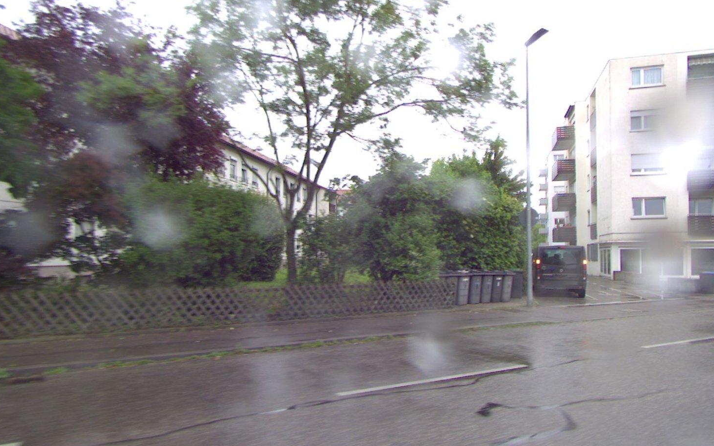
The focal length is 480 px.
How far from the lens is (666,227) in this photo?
3140cm

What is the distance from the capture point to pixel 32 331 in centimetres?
848

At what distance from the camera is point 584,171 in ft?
133

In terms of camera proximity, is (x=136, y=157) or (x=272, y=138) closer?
(x=272, y=138)

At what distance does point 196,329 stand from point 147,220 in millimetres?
2323

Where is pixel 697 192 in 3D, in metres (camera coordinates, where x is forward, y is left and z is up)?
(32.35, -22.55, 1.92)

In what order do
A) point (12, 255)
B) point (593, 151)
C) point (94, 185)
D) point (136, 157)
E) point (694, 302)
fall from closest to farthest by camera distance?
point (12, 255) < point (94, 185) < point (136, 157) < point (694, 302) < point (593, 151)

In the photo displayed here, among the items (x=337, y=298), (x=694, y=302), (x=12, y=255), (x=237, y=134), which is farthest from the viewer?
(x=694, y=302)

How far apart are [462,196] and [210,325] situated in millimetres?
9217

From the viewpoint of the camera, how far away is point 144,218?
9697 mm

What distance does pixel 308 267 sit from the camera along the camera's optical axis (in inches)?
512

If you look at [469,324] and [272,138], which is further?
[272,138]

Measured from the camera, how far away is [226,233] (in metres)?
10.4

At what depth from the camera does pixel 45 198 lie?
881 cm

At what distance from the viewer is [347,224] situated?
1300cm

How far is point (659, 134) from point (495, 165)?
34.0ft

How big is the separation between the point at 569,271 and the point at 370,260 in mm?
9697

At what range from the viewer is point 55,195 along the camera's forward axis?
900 centimetres

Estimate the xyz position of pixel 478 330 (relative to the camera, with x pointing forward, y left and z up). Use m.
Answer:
(10.12, -2.56, -2.18)

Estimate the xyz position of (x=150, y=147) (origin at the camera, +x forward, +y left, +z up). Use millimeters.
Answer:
(14681, 6260, 2208)

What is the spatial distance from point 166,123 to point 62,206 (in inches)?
161

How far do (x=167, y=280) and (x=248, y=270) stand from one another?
1076cm
